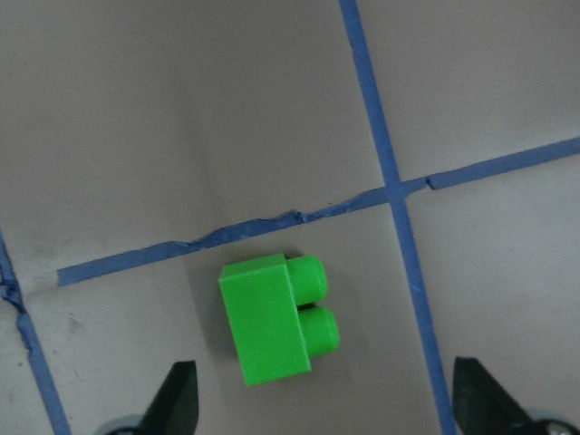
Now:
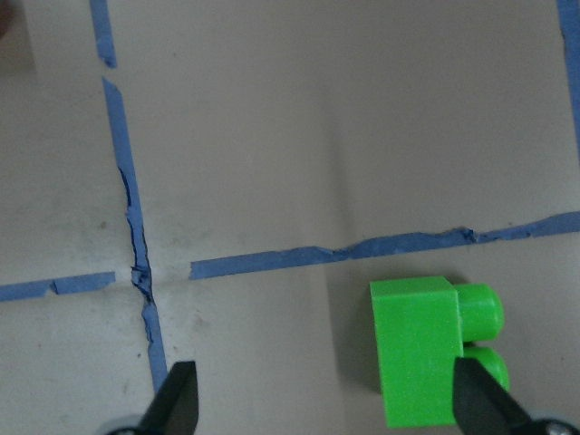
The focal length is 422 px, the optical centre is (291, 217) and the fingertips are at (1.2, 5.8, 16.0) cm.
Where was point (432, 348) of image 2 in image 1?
[272, 314]
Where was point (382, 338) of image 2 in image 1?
[232, 312]
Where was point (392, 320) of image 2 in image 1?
[238, 296]
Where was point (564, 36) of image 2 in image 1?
[352, 45]
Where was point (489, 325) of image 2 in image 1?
[315, 289]
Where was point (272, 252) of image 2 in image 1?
[133, 251]
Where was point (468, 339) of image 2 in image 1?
[302, 302]
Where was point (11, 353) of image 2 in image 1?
out of view
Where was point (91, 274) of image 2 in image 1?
out of view
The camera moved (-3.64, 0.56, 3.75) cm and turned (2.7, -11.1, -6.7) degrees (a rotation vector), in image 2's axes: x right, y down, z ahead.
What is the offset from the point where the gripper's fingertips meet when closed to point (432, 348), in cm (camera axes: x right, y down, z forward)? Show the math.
In image 1: (272, 314)
Lens distortion: small
Corrected for the turn = (272, 314) rotated by (-2.7, 11.1, 6.7) degrees = (342, 338)
Disparity in x = 342 - 432 = -90 px
Pixels from centre = 342 - 291 = 51 px
Depth = (focal length * move right - pixels from centre * move ahead) / disparity = (422 * (-3.64) - 51 * 3.75) / (-90) = (-1536.08 - 191.25) / (-90) = -1727.33 / (-90) = 19.2 cm
Right of the camera = (x - centre x) * depth / focal length = (432 - 291) * 19.2 / 422 = 6.4 cm
Down from the camera = (y - centre y) * depth / focal length = (348 - 217) * 19.2 / 422 = 6.0 cm
From the fingertips = (right, down, depth) - fingertips = (6.4, 6.0, 19.2) - (1.2, 5.8, 16.0) = (5.2, 0.2, 3.2) cm
If I closed now, would that point be between the fingertips? no
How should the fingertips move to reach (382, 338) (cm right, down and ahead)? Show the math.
In image 1: (232, 312)
Lens distortion: small
Corrected for the turn = (232, 312) rotated by (-2.7, 11.1, 6.7) degrees = (302, 329)
Disparity in x = 302 - 382 = -80 px
Pixels from centre = 302 - 291 = 11 px
Depth = (focal length * move right - pixels from centre * move ahead) / disparity = (422 * (-3.64) - 11 * 3.75) / (-80) = (-1536.08 - 41.25) / (-80) = -1577.33 / (-80) = 19.7 cm
Right of the camera = (x - centre x) * depth / focal length = (382 - 291) * 19.7 / 422 = 4.2 cm
Down from the camera = (y - centre y) * depth / focal length = (338 - 217) * 19.7 / 422 = 5.6 cm
From the fingertips = (right, down, depth) - fingertips = (4.2, 5.6, 19.7) - (1.2, 5.8, 16.0) = (3.0, -0.2, 3.7) cm
If I closed now, would that point be between the fingertips? no
